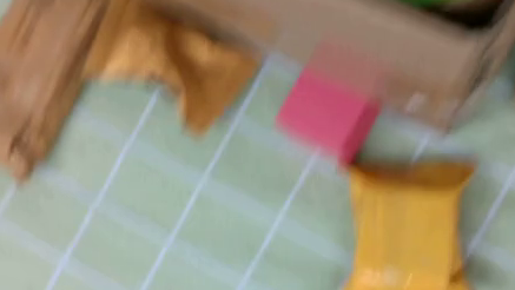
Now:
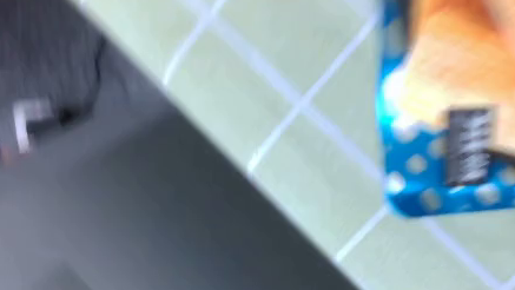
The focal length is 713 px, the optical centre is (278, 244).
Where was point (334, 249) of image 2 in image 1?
out of view
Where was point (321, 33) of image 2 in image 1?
out of view
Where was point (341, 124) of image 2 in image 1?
out of view
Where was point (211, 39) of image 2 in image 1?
out of view
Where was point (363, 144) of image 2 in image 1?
out of view
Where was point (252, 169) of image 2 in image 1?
out of view
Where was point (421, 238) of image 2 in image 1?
out of view
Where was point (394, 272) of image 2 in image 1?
out of view
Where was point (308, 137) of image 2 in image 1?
out of view
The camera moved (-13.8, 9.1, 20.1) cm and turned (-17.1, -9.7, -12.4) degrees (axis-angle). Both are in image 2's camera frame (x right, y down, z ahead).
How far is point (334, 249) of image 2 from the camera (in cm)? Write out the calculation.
Same point in image 1: out of view, so can't triangulate
Estimated depth ~ 26.9 cm
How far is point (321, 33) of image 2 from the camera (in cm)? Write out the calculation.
Same point in image 1: out of view, so can't triangulate
Estimated depth ~ 25.1 cm
